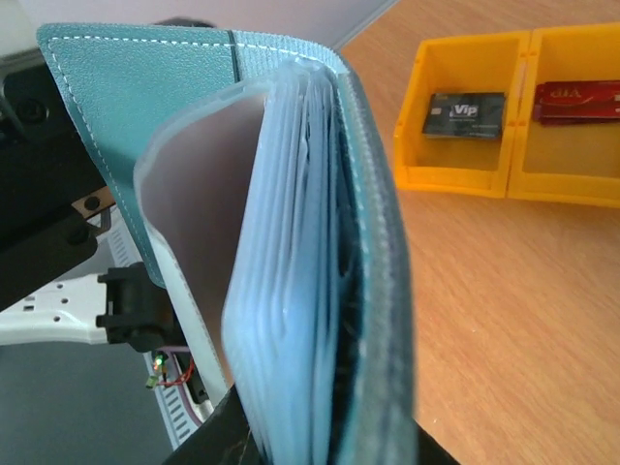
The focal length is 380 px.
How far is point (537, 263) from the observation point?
0.392 metres

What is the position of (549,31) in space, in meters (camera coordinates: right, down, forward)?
(0.254, -0.207, 0.394)

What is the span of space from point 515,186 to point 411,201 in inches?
4.75

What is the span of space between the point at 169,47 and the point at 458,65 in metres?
0.433

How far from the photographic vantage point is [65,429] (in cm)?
54.2

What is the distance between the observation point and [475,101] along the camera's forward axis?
45.6 centimetres

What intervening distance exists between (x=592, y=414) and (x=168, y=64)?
1.378 ft

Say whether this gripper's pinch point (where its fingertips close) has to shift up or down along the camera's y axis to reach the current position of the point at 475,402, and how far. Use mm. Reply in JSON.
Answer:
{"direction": "down", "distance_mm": 134}

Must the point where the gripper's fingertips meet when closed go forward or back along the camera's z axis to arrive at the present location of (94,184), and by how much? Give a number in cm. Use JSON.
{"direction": "forward", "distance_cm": 4.8}

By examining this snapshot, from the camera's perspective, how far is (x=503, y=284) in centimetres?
39.7

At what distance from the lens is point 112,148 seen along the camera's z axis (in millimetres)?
136

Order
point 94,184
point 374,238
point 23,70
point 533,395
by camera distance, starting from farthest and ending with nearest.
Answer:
point 533,395
point 94,184
point 23,70
point 374,238

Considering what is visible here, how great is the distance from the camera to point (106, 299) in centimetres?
38.9

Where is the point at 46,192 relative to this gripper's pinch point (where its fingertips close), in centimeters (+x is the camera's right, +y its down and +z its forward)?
(-9.1, -4.7, 3.5)

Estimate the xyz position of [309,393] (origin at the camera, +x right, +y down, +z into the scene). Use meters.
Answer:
(0.000, 0.024, 0.056)

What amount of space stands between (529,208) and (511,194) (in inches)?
1.59

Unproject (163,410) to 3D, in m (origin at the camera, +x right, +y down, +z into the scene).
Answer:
(-0.187, 0.235, 0.491)

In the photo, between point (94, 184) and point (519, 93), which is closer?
point (94, 184)

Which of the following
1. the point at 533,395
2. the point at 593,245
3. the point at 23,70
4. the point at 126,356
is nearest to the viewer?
the point at 23,70

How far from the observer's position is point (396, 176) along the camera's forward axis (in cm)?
45.7

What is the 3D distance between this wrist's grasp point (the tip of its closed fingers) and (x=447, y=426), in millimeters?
344

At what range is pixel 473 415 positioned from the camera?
36.4 centimetres

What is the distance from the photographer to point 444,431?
1.208 ft

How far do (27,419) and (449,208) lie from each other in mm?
686

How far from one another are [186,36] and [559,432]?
1.366ft

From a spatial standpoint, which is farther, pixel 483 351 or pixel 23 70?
pixel 483 351

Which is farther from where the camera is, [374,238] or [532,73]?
[532,73]
